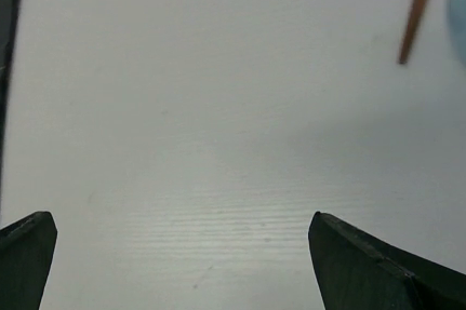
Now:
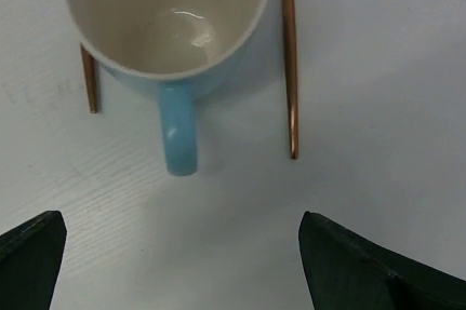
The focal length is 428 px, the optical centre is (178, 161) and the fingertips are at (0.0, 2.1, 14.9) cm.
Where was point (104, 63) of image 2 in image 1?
out of view
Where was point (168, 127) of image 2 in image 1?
out of view
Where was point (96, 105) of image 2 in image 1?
[405, 55]
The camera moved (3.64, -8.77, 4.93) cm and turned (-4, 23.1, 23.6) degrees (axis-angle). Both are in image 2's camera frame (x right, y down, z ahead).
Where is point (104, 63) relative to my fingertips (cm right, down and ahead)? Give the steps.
Match in image 1: out of view, so can't triangulate
Depth ≈ 15.7 cm
Right of the camera = (x - centre x) · depth / focal length = (104 - 178) · 15.7 / 428 = -2.7 cm
Down from the camera = (y - centre y) · depth / focal length = (63 - 161) · 15.7 / 428 = -3.6 cm
From the fingertips = (right, down, depth) - fingertips = (-2.7, -3.6, 15.7) - (0.0, 2.1, 14.9) = (-2.7, -5.7, 0.8) cm
Would closing now pinch that exact spot? no
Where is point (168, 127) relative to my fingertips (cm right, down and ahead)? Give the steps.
Match in image 1: out of view, so can't triangulate
Depth ≈ 17.2 cm
Right of the camera = (x - centre x) · depth / focal length = (168 - 178) · 17.2 / 428 = -0.4 cm
Down from the camera = (y - centre y) · depth / focal length = (127 - 161) · 17.2 / 428 = -1.4 cm
From the fingertips = (right, down, depth) - fingertips = (-0.4, -1.4, 17.2) - (0.0, 2.1, 14.9) = (-0.4, -3.5, 2.3) cm
Would closing now pinch that exact spot? no
